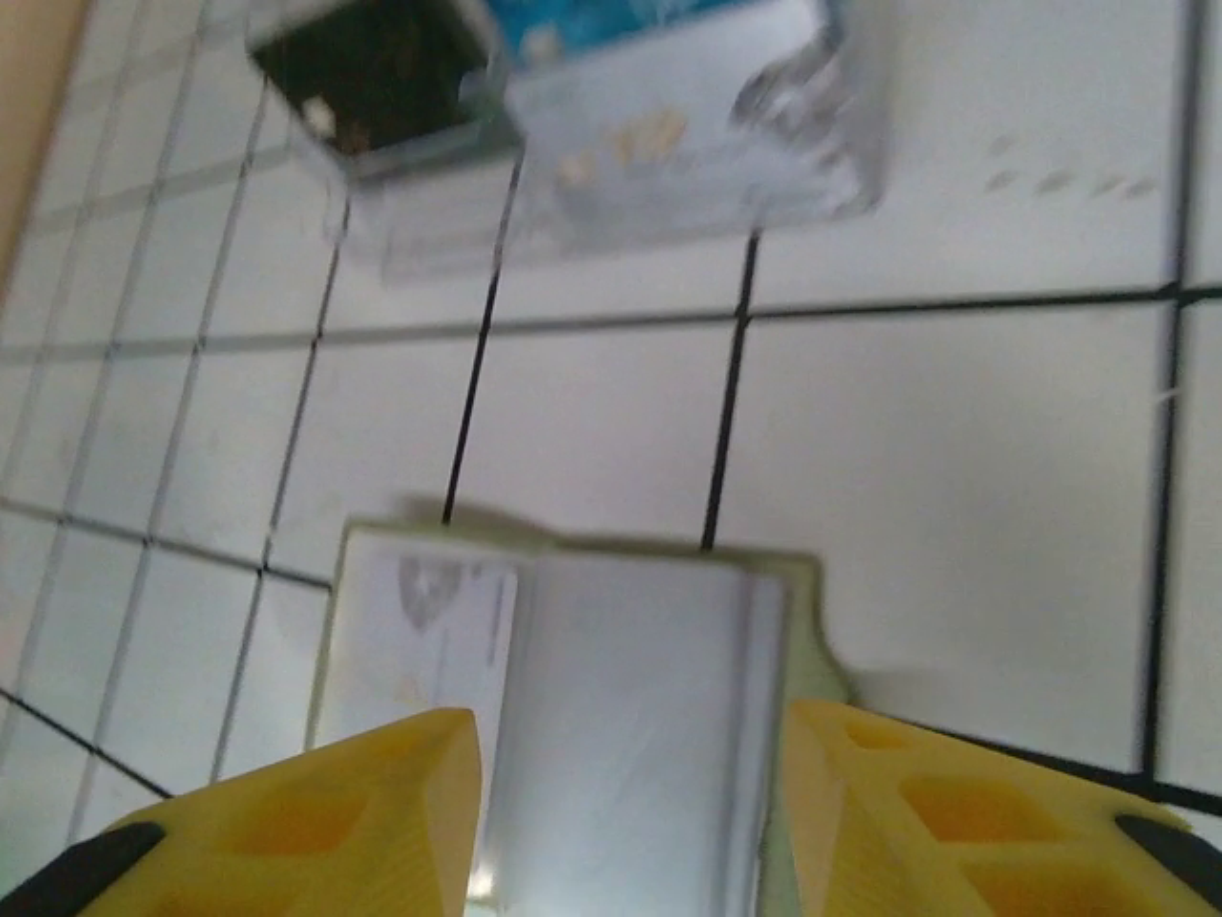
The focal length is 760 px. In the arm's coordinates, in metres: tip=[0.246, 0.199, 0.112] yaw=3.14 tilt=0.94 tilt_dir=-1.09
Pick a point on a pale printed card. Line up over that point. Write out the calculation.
Pale printed card: at (430, 631)
Going straight down, the gripper lands at: (862, 729)
Gap right in the picture: about -0.127 m
Gap up in the picture: about 0.032 m
Picture right, in the arm's axes = (cos(yaw), sin(yaw)) = (cos(3.14), sin(3.14)) = (-1.000, 0.002)
Picture up, in the arm's axes = (-sin(yaw), cos(yaw)) = (-0.002, -1.000)
Move = gap right * picture right + gap up * picture up = -0.127 * (-1.000, 0.002) + 0.032 * (-0.002, -1.000) = (0.127, -0.032) m
Target = tip + move = (0.246, 0.199) + (0.127, -0.032) = (0.373, 0.167) m
Length of the move = sqrt(0.127^2 + (-0.032)^2) = 0.131 m
Lined up already (within 0.02 m)? 0.131 >= 0.02, so no
